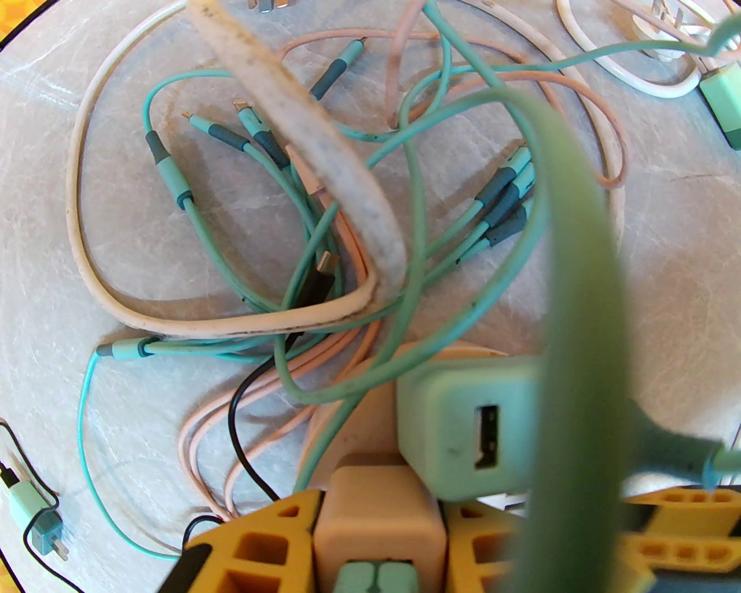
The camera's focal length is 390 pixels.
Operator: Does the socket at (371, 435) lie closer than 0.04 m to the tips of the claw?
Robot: Yep.
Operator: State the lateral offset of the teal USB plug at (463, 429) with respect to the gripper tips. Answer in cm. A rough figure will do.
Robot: 2 cm right.
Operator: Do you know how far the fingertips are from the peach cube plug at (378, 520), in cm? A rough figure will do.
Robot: ~3 cm.
